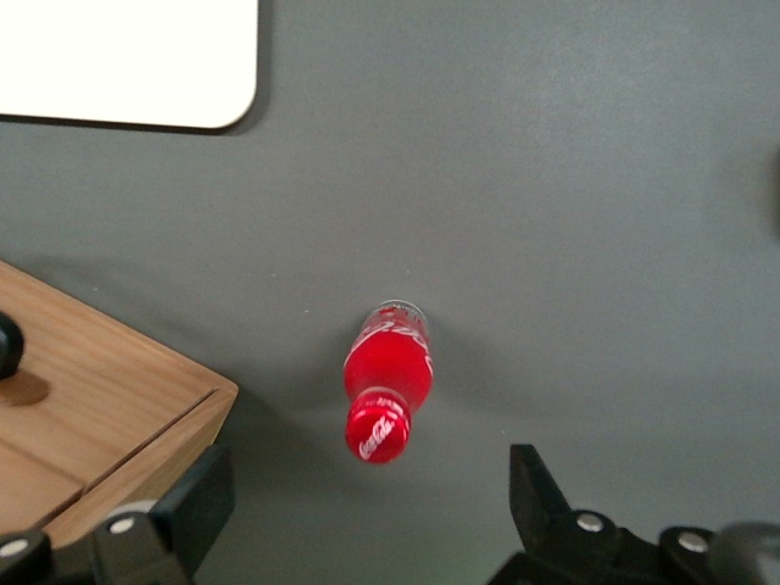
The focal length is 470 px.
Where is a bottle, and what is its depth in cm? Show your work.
Location: (388, 366)
Edge pixels: (344, 381), (432, 381)
Size in pixels = 432 - 344 = 88 px
Real size ≈ 4.9 cm
Distance = focal length · real size / size in pixels = 470 · 4.9 / 88 = 26.2 cm
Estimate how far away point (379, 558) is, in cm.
41.1
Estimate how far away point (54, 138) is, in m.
0.36
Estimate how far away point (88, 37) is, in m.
0.35
